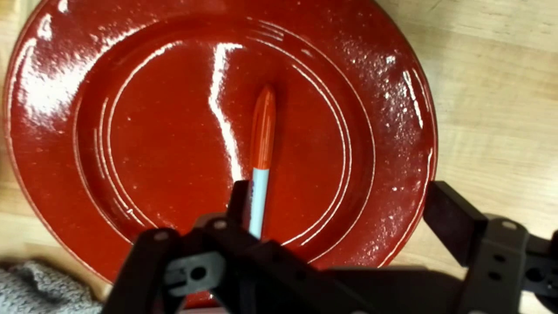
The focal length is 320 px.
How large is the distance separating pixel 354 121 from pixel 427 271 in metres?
0.116

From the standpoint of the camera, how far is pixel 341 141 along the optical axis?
204 millimetres

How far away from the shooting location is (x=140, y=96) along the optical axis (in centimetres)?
19.4

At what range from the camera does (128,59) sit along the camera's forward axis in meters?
0.180

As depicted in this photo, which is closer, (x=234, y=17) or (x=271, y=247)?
(x=271, y=247)

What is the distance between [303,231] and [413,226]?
75 mm

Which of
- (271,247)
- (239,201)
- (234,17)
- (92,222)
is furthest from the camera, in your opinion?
(92,222)

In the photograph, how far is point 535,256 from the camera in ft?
0.357

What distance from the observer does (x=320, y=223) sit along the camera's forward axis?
0.231 metres

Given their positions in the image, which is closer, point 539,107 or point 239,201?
point 239,201

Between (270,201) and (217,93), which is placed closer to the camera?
(217,93)

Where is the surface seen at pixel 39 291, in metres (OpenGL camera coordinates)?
(-0.191, -0.107, -0.256)

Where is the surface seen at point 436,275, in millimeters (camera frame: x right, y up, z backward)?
(45, -34, -92)

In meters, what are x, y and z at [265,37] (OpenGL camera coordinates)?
(-0.008, 0.066, -0.178)

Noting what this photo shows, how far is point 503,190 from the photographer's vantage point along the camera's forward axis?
0.221m

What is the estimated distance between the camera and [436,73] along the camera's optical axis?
0.188m

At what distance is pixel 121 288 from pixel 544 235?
0.927ft

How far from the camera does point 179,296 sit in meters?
0.109

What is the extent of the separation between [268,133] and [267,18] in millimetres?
64

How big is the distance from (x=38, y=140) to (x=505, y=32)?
0.277 m

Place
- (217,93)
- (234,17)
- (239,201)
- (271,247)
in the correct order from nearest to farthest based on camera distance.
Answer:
1. (271,247)
2. (239,201)
3. (234,17)
4. (217,93)

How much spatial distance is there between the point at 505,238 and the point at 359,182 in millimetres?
111

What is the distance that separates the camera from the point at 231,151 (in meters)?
0.210
